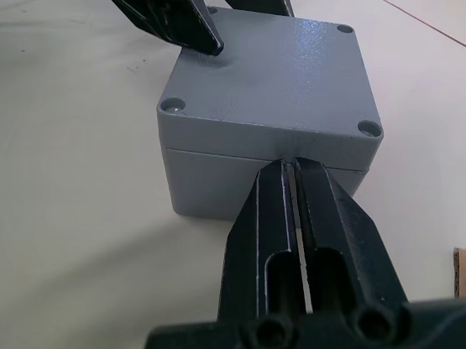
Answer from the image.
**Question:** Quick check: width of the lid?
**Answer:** Approximately 2.6 inches

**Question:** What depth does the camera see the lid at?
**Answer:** Approximately 4.4 inches

